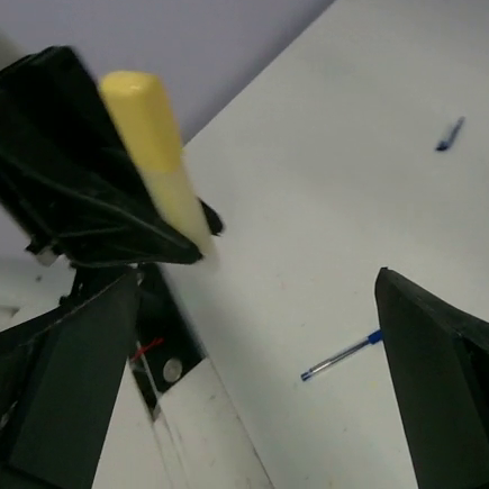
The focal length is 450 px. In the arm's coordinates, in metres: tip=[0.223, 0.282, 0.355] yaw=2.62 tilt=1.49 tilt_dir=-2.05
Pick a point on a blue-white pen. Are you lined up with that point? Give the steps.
Blue-white pen: pixel (343, 353)
Where the gripper would land, going straight down: (446, 429)
Error right in the image ≈ -0.086 m
Error up in the image ≈ 0.081 m
Image right, in the arm's axes = (cos(yaw), sin(yaw)) = (cos(2.62), sin(2.62)) = (-0.867, 0.498)
Image up, in the arm's axes = (-sin(yaw), cos(yaw)) = (-0.498, -0.867)
Move = error right × image right + error up × image up = -0.086 × (-0.867, 0.498) + 0.081 × (-0.498, -0.867) = (0.034, -0.113) m
New position = tip + move = (0.223, 0.282) + (0.034, -0.113) = (0.257, 0.169) m
Length of the move = √(0.034² + (-0.113)²) = 0.118 m
Lined up (within 0.02 m)? 0.118 ≥ 0.02, so no
